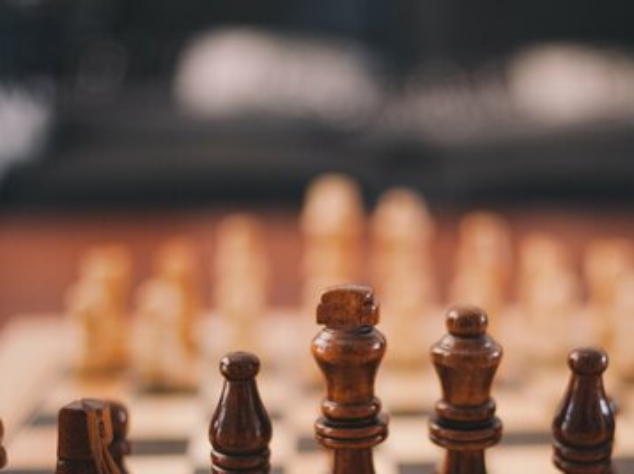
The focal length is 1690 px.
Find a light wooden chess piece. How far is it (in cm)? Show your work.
Position in the image: (404, 275)
Edge pixels: (399, 188), (409, 368)
Size in pixels = sqrt((409 - 399)**2 + (368 - 188)**2) = 180 px
True size ~ 6.8 cm
Distance from the camera = focal length * true size / size in pixels = 1690 * 6.8 / 180 = 63.8 cm
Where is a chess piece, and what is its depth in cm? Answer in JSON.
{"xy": [351, 437], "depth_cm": 43.6}
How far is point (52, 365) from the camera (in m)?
0.597
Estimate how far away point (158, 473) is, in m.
0.504
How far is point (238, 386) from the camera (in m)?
0.434
